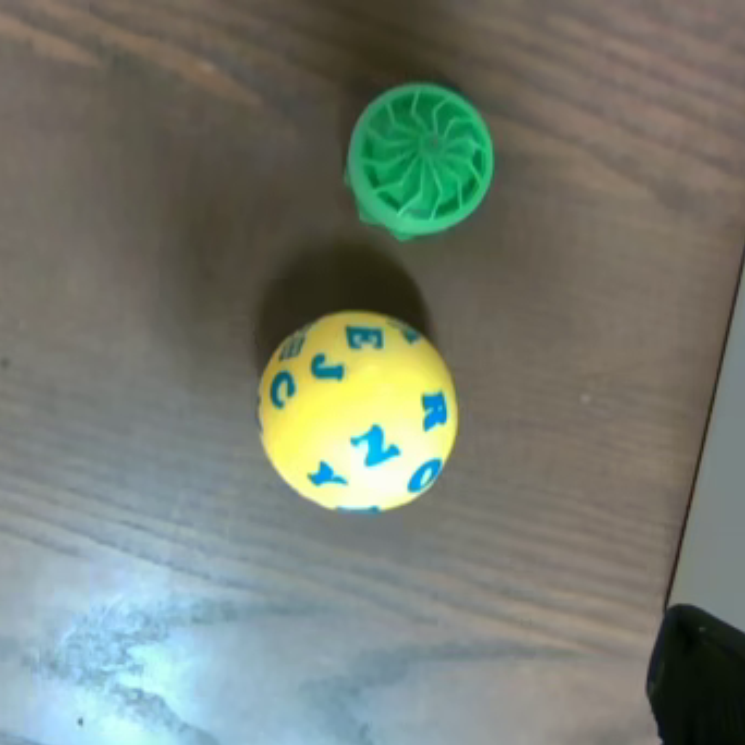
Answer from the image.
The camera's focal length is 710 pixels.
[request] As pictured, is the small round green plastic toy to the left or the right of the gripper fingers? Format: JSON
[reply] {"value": "right"}
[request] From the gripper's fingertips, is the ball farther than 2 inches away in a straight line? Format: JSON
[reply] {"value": true}
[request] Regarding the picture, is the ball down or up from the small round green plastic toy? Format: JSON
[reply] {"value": "down"}
